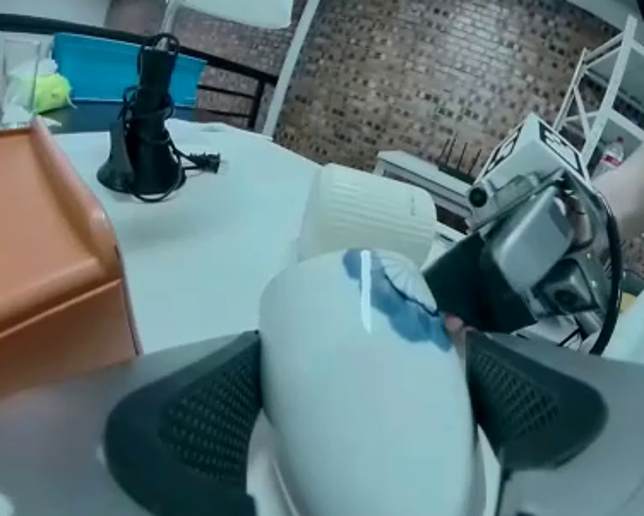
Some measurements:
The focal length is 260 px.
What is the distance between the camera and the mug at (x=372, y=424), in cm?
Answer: 5.9
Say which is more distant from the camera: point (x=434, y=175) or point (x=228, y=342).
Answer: point (x=434, y=175)
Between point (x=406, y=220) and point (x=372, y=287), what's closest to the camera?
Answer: point (x=372, y=287)
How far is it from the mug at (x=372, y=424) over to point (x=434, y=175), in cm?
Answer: 134.8
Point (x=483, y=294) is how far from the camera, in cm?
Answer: 17.6
